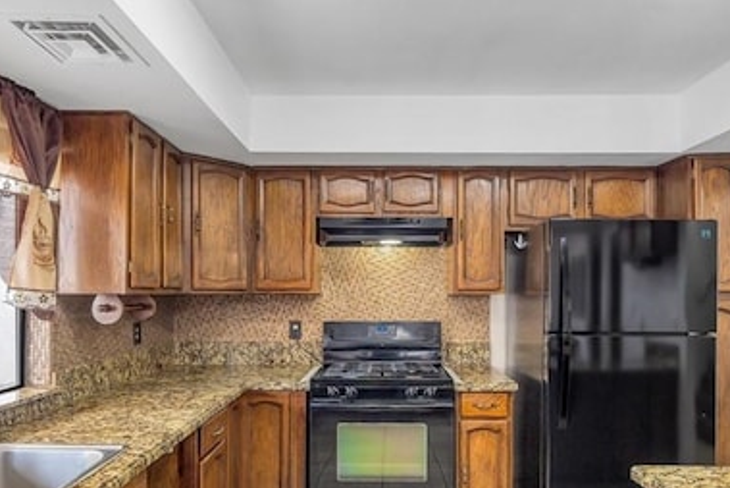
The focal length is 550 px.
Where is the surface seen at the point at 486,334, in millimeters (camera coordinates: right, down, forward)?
(799, 602, 3516)

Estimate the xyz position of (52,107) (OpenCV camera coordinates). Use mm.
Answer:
(-1270, -546, 2341)

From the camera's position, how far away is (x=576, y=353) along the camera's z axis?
2.63m

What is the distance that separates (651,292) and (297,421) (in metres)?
1.95

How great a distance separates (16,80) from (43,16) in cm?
62

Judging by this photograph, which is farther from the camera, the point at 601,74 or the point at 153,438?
the point at 601,74

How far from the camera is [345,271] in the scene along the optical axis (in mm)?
3569

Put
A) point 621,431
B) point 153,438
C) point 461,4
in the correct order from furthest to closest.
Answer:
point 621,431, point 461,4, point 153,438

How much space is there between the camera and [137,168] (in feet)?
8.20

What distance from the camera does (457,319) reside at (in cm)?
353

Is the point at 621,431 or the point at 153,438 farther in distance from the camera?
the point at 621,431

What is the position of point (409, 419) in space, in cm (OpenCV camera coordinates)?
(24, 94, 284)

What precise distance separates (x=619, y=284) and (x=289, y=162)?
1925 mm

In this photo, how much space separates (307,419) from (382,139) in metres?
1.56

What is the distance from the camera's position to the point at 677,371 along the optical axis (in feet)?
8.58

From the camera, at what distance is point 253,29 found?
7.68 ft

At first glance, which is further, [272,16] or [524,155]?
[524,155]

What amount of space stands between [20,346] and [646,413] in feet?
9.51

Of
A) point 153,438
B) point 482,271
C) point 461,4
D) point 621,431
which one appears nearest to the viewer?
point 153,438

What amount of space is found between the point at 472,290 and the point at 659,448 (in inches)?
50.6

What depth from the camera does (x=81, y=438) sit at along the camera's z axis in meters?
1.75

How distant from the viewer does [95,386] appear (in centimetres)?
261

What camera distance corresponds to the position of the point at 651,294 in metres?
2.64
